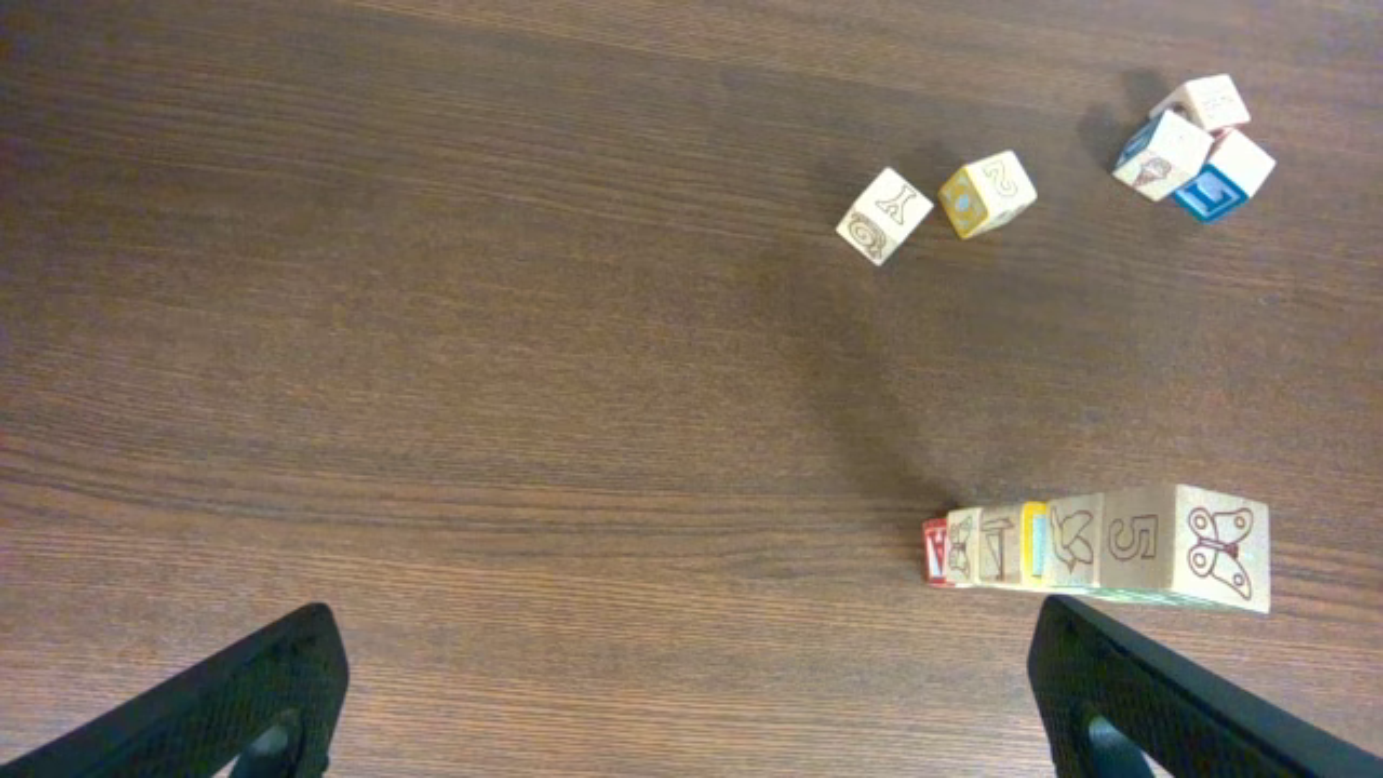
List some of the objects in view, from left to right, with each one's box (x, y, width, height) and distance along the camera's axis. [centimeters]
1. wooden toy block: [836, 169, 98, 97]; 34.4 cm
2. wooden toy block: [923, 517, 26, 69]; 32.6 cm
3. wooden toy block: [940, 151, 97, 89]; 35.4 cm
4. wooden toy block: [944, 508, 39, 78]; 28.9 cm
5. wooden toy block: [977, 504, 47, 82]; 26.2 cm
6. wooden toy block: [1020, 501, 30, 89]; 25.1 cm
7. wooden toy block: [1044, 493, 60, 95]; 23.1 cm
8. wooden toy block: [1098, 484, 173, 130]; 19.2 cm
9. wooden toy block: [1113, 110, 99, 91]; 37.7 cm
10. wooden toy block: [1150, 73, 101, 61]; 38.8 cm
11. wooden toy block: [1173, 130, 104, 93]; 37.7 cm

